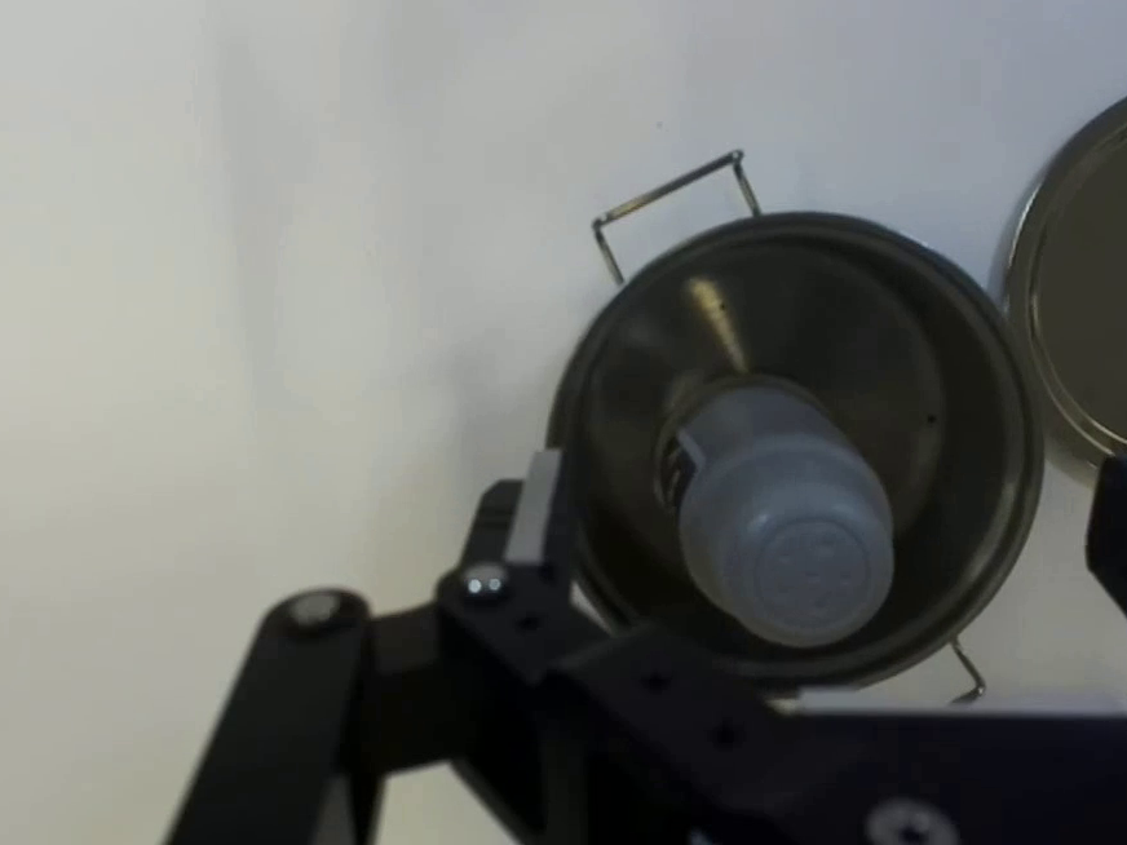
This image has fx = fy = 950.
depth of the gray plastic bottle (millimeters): 150
